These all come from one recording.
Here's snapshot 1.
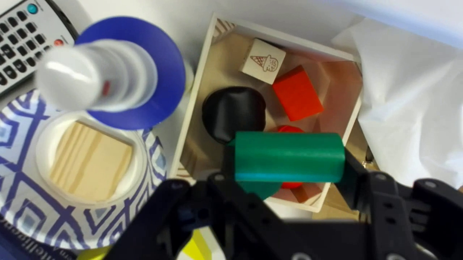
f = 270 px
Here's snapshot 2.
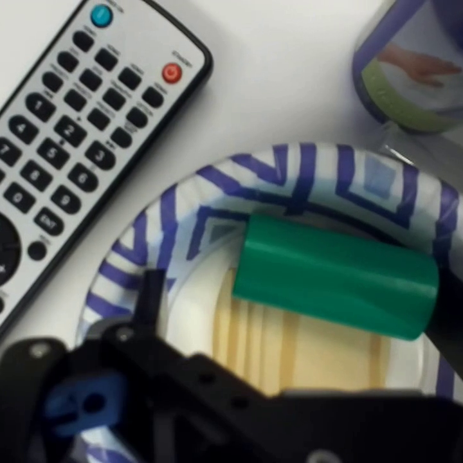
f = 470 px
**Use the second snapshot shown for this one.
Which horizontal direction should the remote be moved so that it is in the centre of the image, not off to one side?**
Right.

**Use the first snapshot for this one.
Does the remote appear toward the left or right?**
Left.

